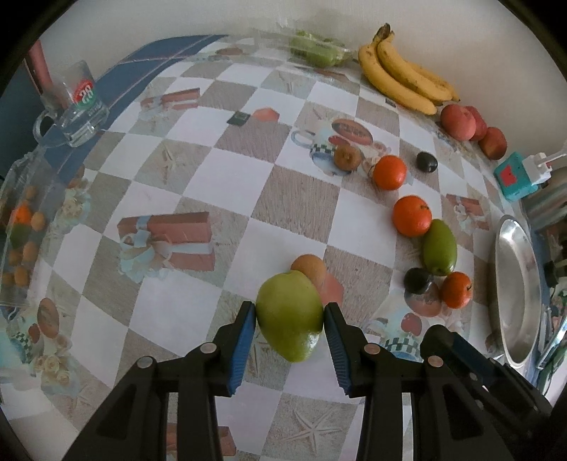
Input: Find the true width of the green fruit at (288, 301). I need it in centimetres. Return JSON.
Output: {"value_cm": 3.7}
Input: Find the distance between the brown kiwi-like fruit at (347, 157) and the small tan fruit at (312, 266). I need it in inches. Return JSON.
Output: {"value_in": 4.4}
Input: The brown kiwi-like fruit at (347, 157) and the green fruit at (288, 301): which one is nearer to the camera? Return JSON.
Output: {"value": "green fruit"}
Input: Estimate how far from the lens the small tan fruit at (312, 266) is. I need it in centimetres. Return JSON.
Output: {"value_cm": 15.0}
